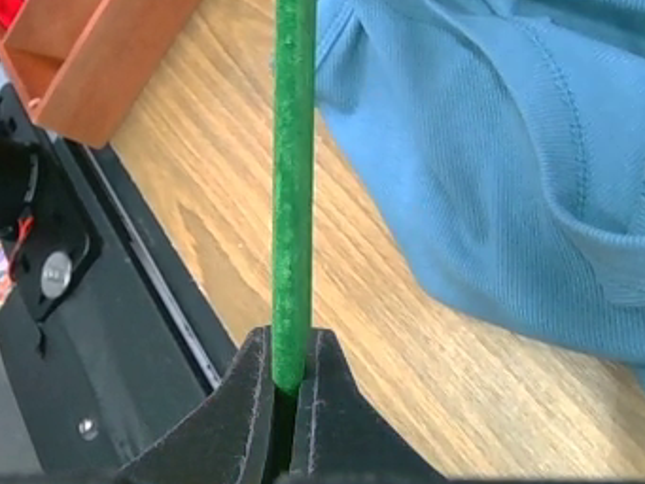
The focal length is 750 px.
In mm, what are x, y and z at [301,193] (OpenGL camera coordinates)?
(-3, 7, -115)

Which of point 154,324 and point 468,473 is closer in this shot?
point 468,473

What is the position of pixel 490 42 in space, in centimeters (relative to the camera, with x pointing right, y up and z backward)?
(5.6, 6.6, -24.5)

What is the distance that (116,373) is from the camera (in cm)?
41.0

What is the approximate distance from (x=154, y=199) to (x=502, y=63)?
9.57 inches

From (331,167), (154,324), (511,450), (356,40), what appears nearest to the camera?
(511,450)

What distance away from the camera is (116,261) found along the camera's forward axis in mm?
434

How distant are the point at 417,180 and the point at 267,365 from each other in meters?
0.16

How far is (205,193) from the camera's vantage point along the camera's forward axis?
0.40 metres

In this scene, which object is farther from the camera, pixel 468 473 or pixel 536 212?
pixel 468 473

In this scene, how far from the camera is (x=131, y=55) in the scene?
436 millimetres

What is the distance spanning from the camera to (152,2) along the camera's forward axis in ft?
1.38

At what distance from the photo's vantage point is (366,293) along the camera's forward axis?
0.32 meters

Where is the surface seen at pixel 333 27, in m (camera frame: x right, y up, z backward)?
(0.005, 0.089, -0.308)

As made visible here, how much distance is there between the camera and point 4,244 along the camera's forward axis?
1.663 feet

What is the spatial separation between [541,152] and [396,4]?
0.09 meters

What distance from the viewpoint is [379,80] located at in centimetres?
29.3

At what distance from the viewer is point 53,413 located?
0.44 metres

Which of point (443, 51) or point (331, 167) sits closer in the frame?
point (443, 51)

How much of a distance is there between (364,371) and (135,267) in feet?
0.57

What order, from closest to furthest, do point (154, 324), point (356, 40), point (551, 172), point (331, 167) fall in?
1. point (551, 172)
2. point (356, 40)
3. point (331, 167)
4. point (154, 324)

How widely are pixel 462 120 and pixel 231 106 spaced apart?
0.584 feet

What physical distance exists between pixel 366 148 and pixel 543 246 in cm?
9.1
